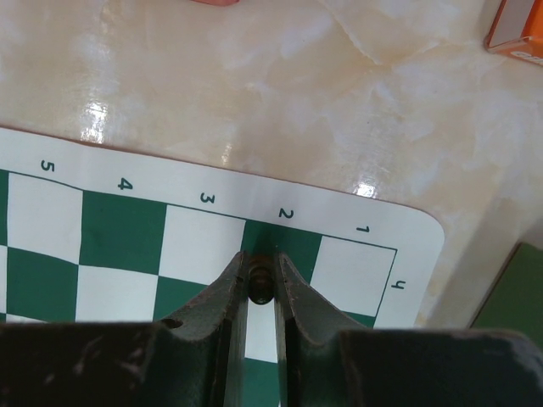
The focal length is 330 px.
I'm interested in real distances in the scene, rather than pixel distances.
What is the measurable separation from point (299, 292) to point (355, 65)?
100 millimetres

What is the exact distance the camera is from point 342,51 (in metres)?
0.138

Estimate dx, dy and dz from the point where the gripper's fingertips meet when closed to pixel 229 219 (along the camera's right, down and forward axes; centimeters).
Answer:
(-1.6, -1.4, 0.7)

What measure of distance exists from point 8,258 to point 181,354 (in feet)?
0.544

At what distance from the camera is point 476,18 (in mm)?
135

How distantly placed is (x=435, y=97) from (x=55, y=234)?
0.185 m

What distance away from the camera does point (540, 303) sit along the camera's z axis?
0.455 feet

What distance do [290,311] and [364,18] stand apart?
12.1cm

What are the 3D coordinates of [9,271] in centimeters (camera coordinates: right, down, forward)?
(-12.9, 3.2, 16.1)

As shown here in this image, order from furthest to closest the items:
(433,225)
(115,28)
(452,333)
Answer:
(433,225), (115,28), (452,333)

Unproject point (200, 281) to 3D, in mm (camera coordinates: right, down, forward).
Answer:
(-35, 37, 163)

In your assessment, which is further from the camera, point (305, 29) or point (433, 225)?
point (433, 225)

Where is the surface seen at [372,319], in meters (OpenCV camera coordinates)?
(0.051, 0.058, 0.169)

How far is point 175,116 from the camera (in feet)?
0.473

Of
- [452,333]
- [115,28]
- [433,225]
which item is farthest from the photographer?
[433,225]

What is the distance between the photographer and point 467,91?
14.2 cm

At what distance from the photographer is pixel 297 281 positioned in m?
0.100

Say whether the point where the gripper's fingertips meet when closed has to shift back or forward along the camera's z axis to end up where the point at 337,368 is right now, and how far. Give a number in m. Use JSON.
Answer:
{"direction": "back", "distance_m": 0.108}

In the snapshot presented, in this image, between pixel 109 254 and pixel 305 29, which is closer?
pixel 305 29

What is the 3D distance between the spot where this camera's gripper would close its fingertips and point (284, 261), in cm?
3.1

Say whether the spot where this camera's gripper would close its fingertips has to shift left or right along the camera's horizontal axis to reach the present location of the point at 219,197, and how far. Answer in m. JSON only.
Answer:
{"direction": "left", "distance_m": 0.020}

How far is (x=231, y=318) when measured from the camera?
2.83 inches

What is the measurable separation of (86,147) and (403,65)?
14.2 centimetres

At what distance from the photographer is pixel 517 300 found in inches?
5.90

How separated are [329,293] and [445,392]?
13.9 centimetres

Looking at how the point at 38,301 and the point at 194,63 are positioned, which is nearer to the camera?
the point at 194,63

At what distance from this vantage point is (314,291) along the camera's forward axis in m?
0.092
